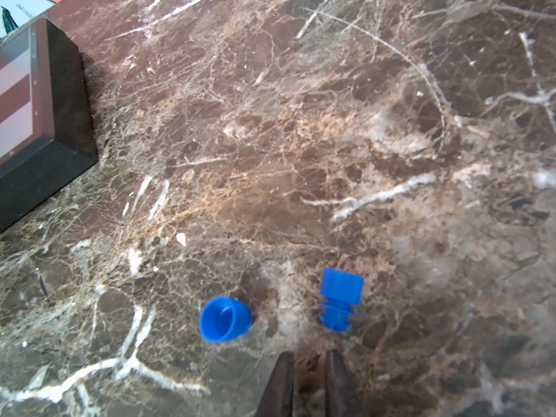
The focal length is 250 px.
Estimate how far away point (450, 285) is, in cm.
9.5
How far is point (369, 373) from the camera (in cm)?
9.4
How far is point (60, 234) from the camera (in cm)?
16.3
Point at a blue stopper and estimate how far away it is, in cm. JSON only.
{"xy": [219, 319], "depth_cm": 10.3}
